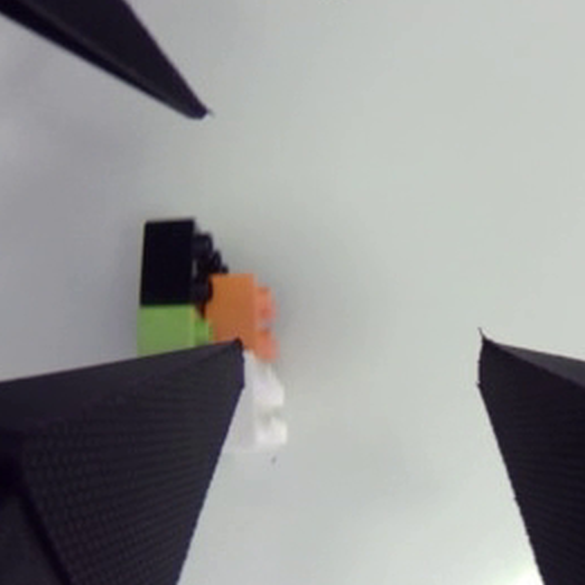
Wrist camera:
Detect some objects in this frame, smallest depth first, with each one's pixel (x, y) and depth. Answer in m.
- green toy block: [173, 328]; 0.150 m
- orange toy block: [236, 308]; 0.166 m

